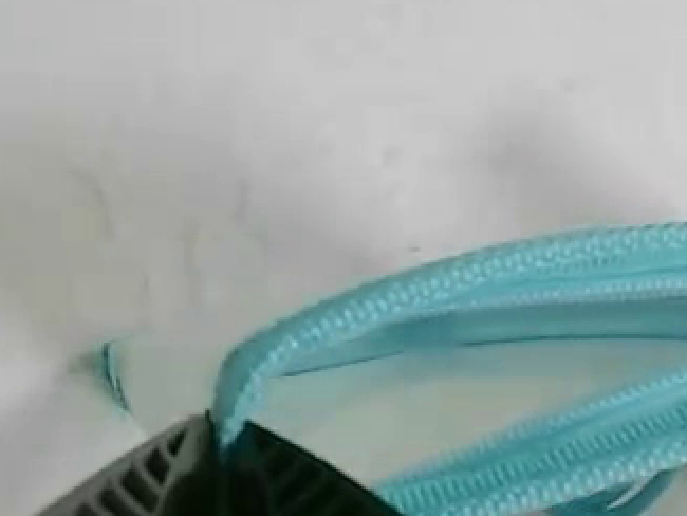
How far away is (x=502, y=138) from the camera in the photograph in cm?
38.9

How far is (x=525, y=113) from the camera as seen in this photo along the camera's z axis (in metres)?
0.396

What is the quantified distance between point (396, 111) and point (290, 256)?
78 millimetres

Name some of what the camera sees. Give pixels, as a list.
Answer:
- pouch (588, 371)

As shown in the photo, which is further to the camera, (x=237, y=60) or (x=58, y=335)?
(x=237, y=60)

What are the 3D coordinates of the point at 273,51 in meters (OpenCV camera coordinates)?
(-0.028, -0.083, 0.384)

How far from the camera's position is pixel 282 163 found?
1.201 feet

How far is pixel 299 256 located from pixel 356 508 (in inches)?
9.55

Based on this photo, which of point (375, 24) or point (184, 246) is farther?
point (375, 24)

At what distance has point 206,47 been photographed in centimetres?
37.9

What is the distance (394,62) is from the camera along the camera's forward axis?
1.290ft

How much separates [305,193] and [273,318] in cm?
5.2

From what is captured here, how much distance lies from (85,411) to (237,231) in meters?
0.085

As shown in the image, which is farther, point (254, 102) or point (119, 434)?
point (254, 102)

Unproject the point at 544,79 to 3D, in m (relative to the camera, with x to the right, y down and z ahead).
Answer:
(0.083, -0.074, 0.404)

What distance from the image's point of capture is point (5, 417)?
0.311 m

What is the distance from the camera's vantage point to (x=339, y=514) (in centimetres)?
11.2

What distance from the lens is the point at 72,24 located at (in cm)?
37.2
